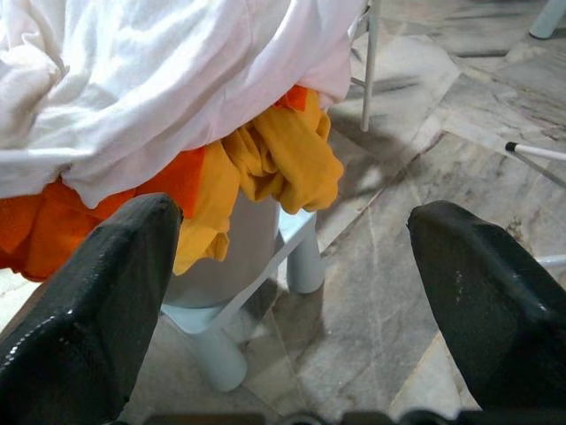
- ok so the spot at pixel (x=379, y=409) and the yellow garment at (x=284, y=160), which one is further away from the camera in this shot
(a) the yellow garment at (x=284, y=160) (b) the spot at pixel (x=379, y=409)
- b
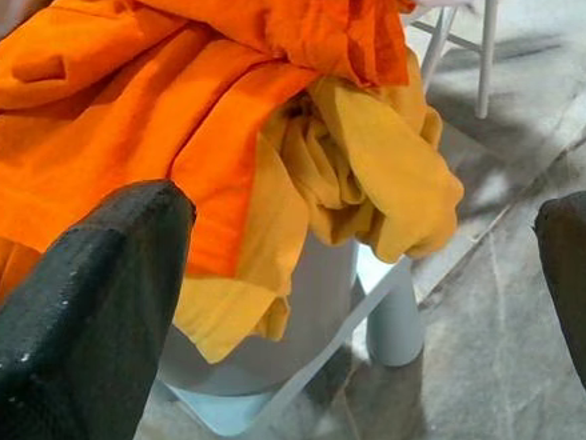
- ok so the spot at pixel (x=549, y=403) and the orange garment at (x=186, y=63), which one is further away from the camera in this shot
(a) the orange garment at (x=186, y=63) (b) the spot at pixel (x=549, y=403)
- b
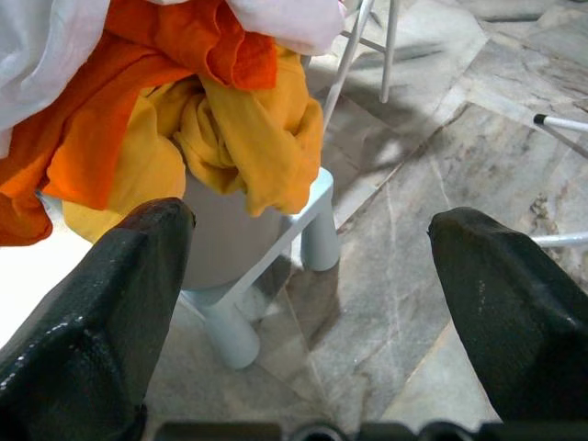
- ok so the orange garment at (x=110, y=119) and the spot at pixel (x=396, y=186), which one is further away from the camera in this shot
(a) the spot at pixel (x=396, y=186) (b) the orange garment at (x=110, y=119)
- a
